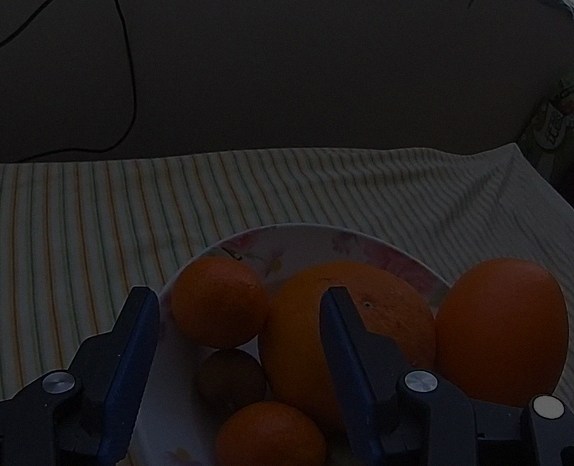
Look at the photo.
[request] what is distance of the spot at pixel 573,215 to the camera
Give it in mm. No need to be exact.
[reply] 387
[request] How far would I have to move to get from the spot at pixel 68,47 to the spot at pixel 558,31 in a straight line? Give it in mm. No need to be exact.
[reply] 757
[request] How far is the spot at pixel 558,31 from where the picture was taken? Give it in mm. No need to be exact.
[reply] 611
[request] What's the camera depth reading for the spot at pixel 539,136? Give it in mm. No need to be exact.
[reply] 755
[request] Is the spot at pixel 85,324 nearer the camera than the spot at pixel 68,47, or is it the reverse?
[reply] spot at pixel 85,324
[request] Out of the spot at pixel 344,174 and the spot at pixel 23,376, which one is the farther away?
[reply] spot at pixel 344,174
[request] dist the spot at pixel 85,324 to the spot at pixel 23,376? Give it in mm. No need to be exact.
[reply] 39
